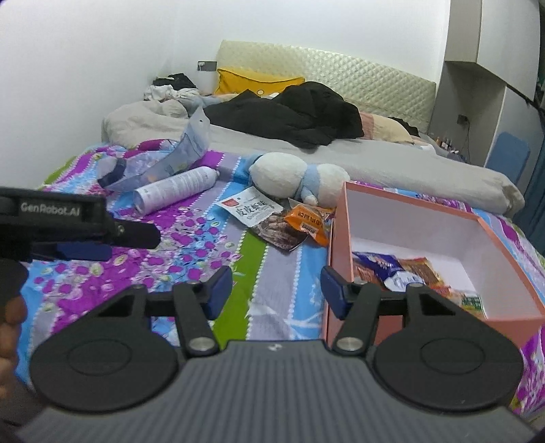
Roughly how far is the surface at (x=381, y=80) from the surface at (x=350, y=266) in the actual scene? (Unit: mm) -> 1963 mm.
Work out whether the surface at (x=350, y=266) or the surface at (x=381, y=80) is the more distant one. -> The surface at (x=381, y=80).
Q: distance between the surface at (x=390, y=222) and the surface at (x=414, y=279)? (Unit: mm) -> 159 mm.
